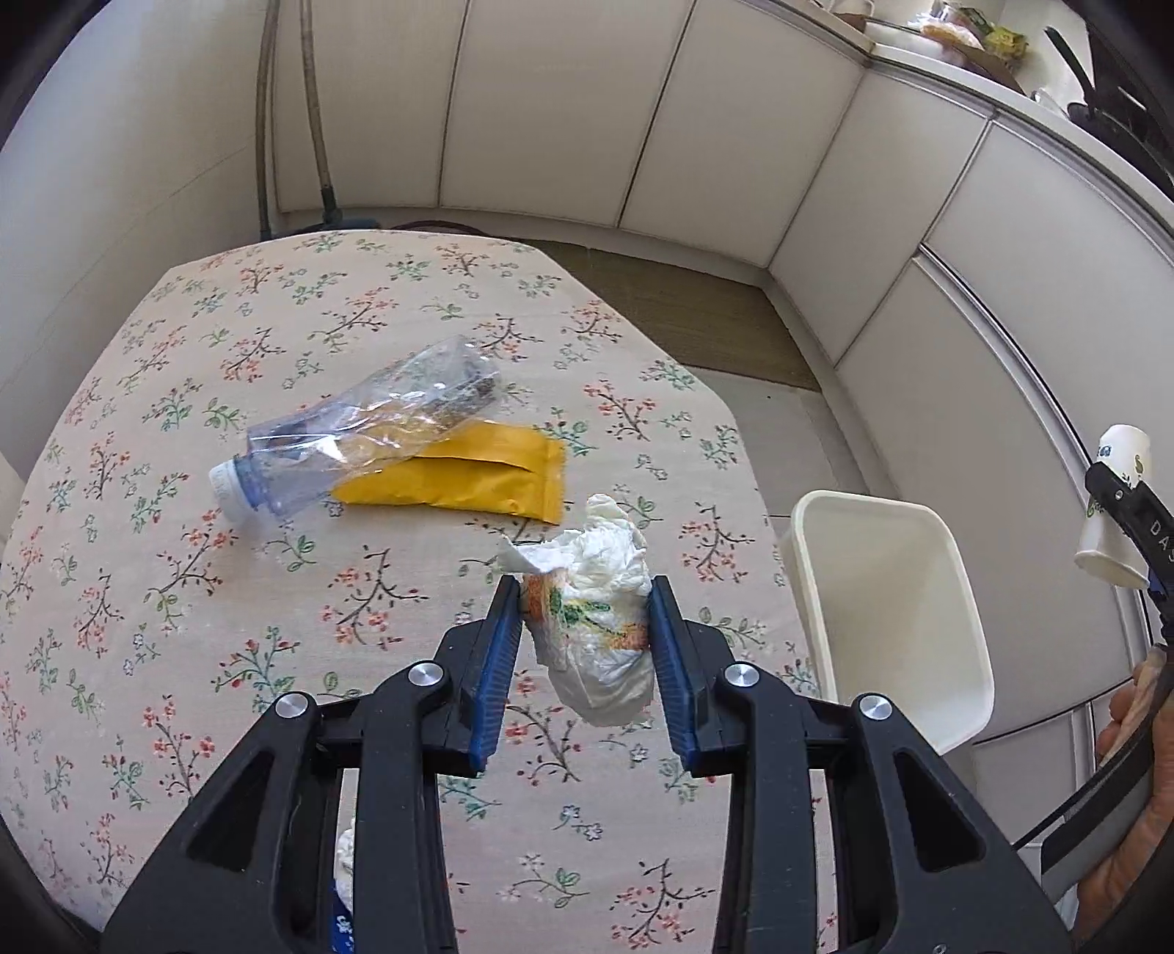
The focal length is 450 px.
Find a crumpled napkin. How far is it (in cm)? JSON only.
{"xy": [595, 623], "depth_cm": 10.3}
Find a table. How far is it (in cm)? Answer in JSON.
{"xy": [243, 588], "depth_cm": 18.5}
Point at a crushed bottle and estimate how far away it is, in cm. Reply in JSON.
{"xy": [359, 434], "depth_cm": 22.4}
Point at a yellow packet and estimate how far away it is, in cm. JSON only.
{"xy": [470, 478], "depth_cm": 24.5}
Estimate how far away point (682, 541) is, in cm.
26.8
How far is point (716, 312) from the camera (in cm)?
94.5
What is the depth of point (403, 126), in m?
0.635
